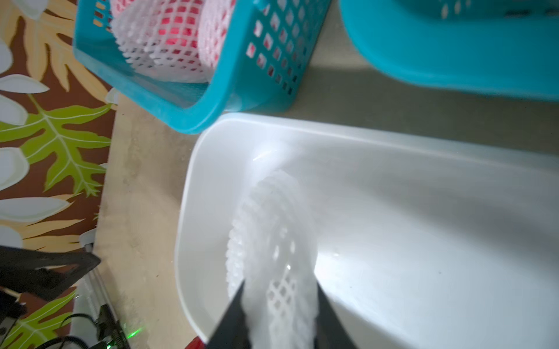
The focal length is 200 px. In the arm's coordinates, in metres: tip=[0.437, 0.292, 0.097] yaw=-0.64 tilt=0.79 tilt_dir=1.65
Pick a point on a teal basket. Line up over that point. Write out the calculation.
Teal basket: at (255, 81)
Where the gripper would land: (333, 249)
Error right in the picture ≈ -0.018 m
Error up in the picture ≈ 0.103 m
Picture right, in the arm's axes = (cos(yaw), sin(yaw)) = (cos(-0.64), sin(-0.64)) = (0.802, -0.597)
Picture up, in the arm's axes = (-sin(yaw), cos(yaw)) = (0.597, 0.802)
Move = error right * picture right + error up * picture up = -0.018 * (0.802, -0.597) + 0.103 * (0.597, 0.802) = (0.047, 0.093) m
Target = tip + move = (0.437, 0.292) + (0.047, 0.093) = (0.484, 0.385) m
Distance to move = sqrt(0.047^2 + 0.093^2) = 0.104 m
Lined up before the move (within 0.02 m)? 0.104 >= 0.02, so no
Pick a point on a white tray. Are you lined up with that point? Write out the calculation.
White tray: at (437, 269)
Where the gripper would land: (333, 249)
Error right in the picture ≈ 0.066 m
Error up in the picture ≈ -0.002 m
Picture right, in the arm's axes = (cos(yaw), sin(yaw)) = (cos(-0.64), sin(-0.64)) = (0.802, -0.597)
Picture up, in the arm's axes = (-sin(yaw), cos(yaw)) = (0.597, 0.802)
Move = error right * picture right + error up * picture up = 0.066 * (0.802, -0.597) + (-0.002) * (0.597, 0.802) = (0.052, -0.041) m
Target = tip + move = (0.437, 0.292) + (0.052, -0.041) = (0.489, 0.251) m
Distance to move = sqrt(0.052^2 + (-0.041)^2) = 0.066 m
Lined up (within 0.02 m)? 0.066 >= 0.02, so no
